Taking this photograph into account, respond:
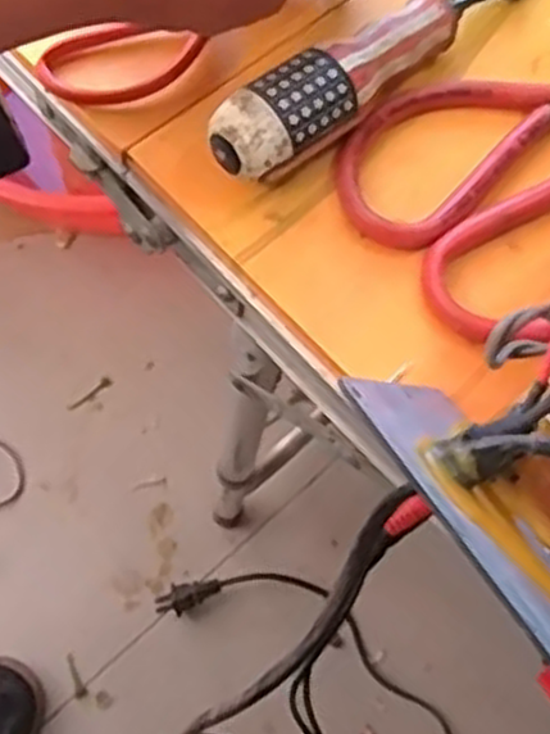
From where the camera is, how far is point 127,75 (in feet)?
1.196

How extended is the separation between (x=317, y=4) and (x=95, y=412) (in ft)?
1.880

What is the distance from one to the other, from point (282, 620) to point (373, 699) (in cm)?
9.5

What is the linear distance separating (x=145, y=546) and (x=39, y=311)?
255 mm

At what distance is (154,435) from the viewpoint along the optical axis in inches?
34.71

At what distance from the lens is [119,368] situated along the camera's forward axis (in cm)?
90.8

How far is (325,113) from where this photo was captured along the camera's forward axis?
33.3cm

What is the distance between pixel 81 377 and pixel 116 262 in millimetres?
126

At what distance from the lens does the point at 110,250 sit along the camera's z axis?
0.953 metres

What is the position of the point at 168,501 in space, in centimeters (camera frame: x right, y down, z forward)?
(-9.5, 11.7, 85.8)

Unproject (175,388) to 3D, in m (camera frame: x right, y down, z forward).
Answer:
(-0.094, 0.018, 0.899)

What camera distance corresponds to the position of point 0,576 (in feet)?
2.734

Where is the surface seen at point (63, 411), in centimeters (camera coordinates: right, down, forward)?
(-19.8, 4.0, 89.3)

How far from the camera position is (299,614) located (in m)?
0.826

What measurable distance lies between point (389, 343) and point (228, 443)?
38.6 centimetres

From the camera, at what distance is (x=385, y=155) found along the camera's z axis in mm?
364

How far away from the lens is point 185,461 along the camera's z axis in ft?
2.858
